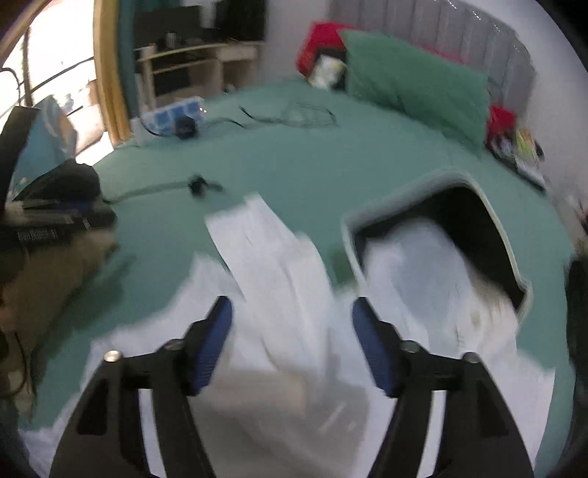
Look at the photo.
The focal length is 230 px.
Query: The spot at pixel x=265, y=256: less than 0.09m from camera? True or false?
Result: False
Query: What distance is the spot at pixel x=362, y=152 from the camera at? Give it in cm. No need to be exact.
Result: Depth: 42cm.
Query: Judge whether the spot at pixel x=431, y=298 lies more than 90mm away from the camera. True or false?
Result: True
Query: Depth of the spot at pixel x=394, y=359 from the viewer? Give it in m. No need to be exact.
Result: The camera is 0.05m from the spot at pixel x=394, y=359.
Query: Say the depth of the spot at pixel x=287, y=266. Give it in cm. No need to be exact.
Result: Around 21cm.
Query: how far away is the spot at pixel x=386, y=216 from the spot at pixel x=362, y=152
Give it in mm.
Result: Straight line: 265mm.
